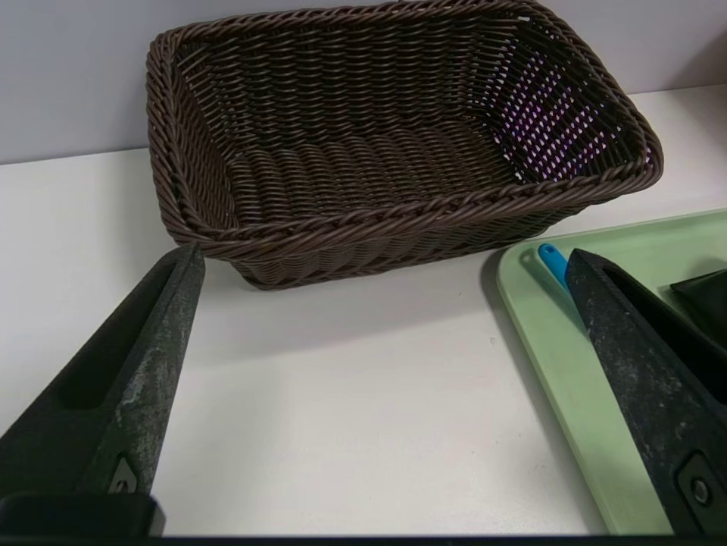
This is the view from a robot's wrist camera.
1. For this image, determine the depth of the spot at [510, 206]. In mm, please. No need to be exact. Number only.
268
2. Distance between the spot at [510, 206] and the spot at [553, 519] please
In mm, please. No need to be exact. Number only.
173
3. Which lies at a shorter distance from the camera: the spot at [339, 453] or the spot at [130, 213]?
spot at [339, 453]
4. depth from camera for the spot at [628, 67]
In mm, please. No need to be exact. Number only.
473
5. the depth at the spot at [432, 211]? In mm, please. No need to be exact. Number only.
260
6. Give me the range from the camera to the spot at [69, 226]. In mm, please. No need to be exact. Number only.
363
7. What's the camera depth reading for the spot at [553, 519]? In mm, please. No need to be exact. Number only.
270
